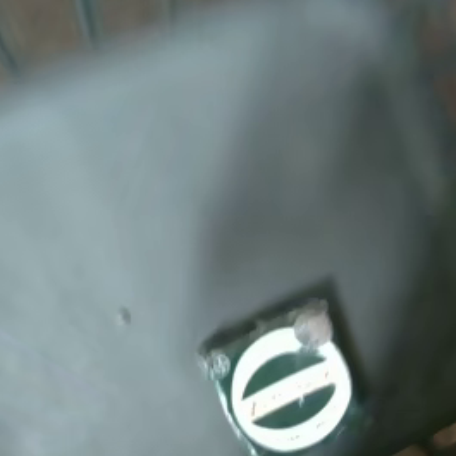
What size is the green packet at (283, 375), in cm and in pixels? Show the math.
Real size ≈ 7.0 cm
Edge pixels: (258, 316), (315, 447)
Size in pixels = √((315 − 258)² + (447 − 316)²) = 143 px
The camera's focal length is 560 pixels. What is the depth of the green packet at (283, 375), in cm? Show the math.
Distance = focal length × real size / size in pixels = 560 × 7.0 / 143 = 27.4 cm
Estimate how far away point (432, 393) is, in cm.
29.0
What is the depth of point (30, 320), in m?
0.257
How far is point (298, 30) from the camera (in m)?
0.267
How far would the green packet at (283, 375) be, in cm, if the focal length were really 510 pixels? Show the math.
Distance = focal length × real size / size in pixels = 510 × 7.0 / 143 = 25.0 cm
